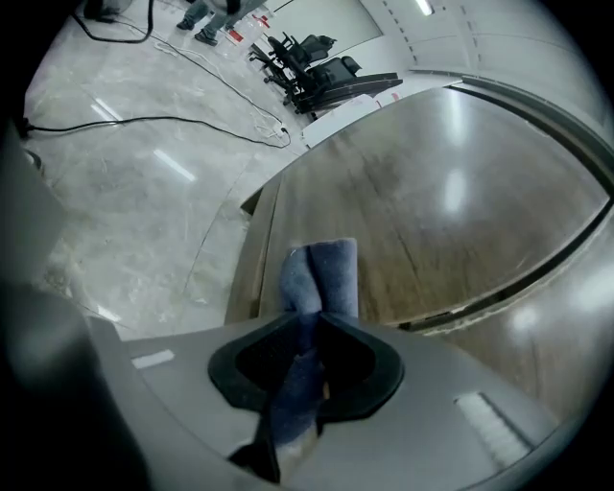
**Question:** What's the distance from my viewpoint to point x=198, y=238 in m?
**Answer:** 0.329

**Question:** Distance of the folded blue cloth seen at x=321, y=278 from the lens in m?
**Answer:** 0.122

**Question:** Tell me if point x=421, y=229 is nearer to the camera than 0.048 m. Write 1 for yes and 0 for no.
**Answer:** 0

**Question:** How far away from the viewer does the door seen at x=432, y=222 sit in m?
**Answer:** 0.101

